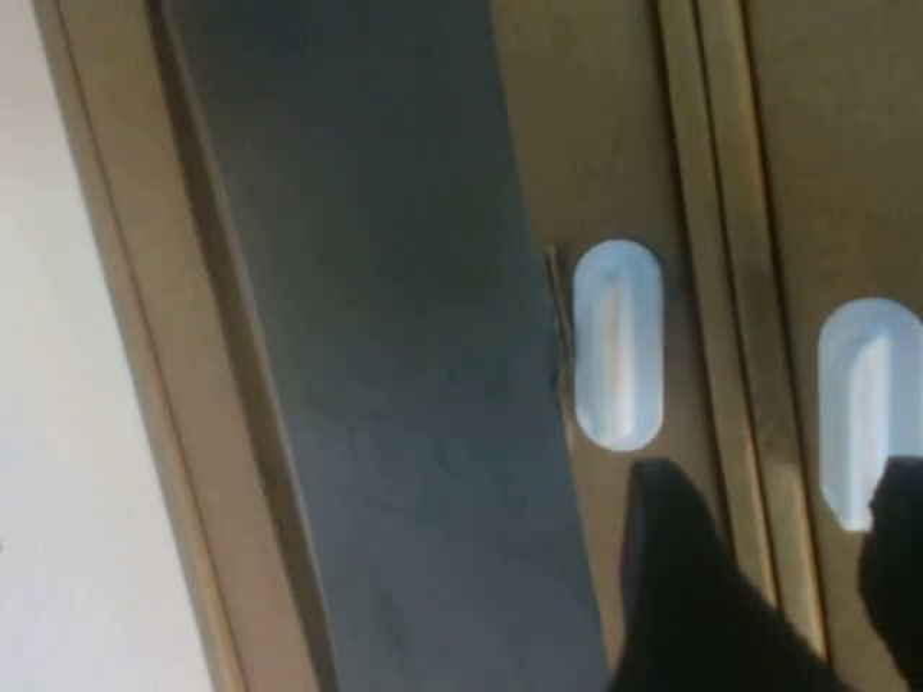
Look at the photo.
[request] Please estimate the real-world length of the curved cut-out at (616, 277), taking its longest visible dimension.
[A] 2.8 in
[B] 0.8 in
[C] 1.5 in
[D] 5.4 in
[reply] [C]
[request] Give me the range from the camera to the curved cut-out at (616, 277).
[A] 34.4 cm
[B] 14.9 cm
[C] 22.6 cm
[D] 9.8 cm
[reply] [B]
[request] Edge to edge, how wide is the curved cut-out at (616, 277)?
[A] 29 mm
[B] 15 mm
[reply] [B]
